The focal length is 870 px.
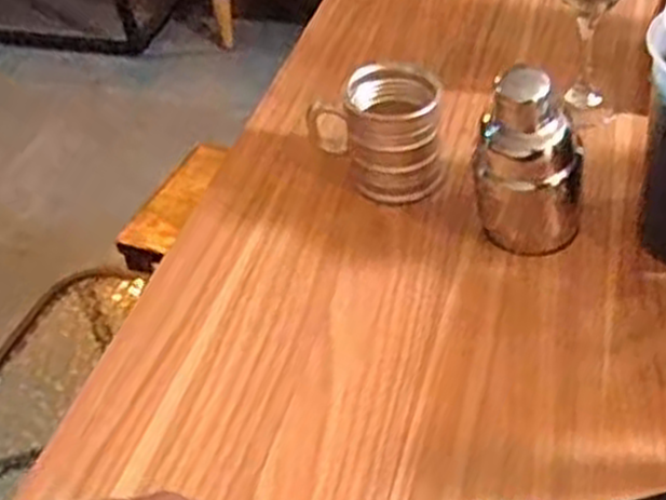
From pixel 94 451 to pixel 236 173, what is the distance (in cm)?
27.9

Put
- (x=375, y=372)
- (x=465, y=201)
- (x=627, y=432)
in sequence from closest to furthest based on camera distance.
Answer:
1. (x=627, y=432)
2. (x=375, y=372)
3. (x=465, y=201)

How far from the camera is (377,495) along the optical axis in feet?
1.734

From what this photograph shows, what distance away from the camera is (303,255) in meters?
0.664

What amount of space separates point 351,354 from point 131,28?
2.313 meters

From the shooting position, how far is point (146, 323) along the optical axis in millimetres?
644

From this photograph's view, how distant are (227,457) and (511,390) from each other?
0.181m

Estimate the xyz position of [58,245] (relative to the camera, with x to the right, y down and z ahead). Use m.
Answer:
(-0.652, -0.012, 2.327)

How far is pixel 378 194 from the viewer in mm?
701

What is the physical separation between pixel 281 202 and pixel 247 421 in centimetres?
22.3

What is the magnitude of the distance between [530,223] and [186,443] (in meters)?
0.276

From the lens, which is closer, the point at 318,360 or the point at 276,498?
the point at 276,498

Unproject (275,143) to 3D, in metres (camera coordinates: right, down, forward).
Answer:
(-0.047, -0.094, 0.789)

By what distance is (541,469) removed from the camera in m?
0.521

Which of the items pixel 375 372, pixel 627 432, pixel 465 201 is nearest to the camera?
pixel 627 432

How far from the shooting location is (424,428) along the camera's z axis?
55.4cm

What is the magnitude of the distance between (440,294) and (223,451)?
179mm

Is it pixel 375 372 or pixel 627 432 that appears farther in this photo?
pixel 375 372

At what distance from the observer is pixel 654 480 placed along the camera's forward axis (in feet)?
1.645

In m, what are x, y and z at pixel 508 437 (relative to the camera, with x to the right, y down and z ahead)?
(0.110, 0.119, 0.538)

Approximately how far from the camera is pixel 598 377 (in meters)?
0.558

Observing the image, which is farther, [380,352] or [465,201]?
[465,201]

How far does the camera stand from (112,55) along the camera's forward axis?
2.738 metres
